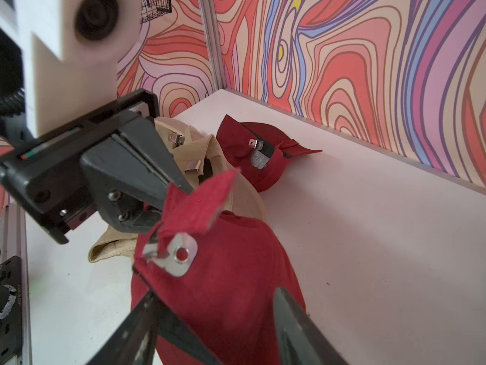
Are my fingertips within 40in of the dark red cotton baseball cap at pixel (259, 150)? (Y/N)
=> Y
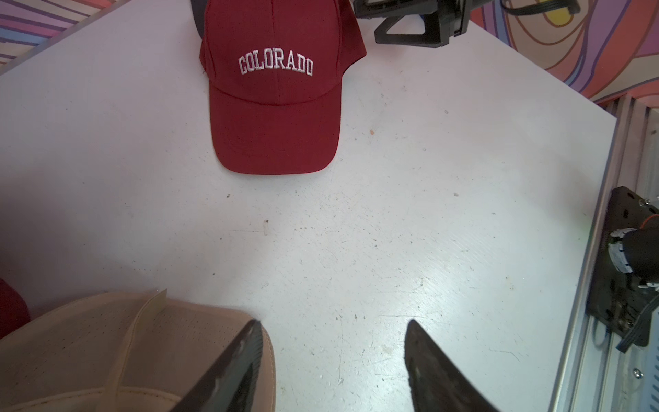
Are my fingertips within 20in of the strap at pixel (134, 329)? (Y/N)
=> Y
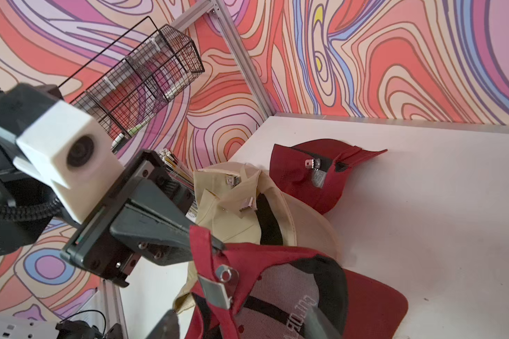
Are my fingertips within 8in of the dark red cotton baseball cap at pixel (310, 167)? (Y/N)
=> N
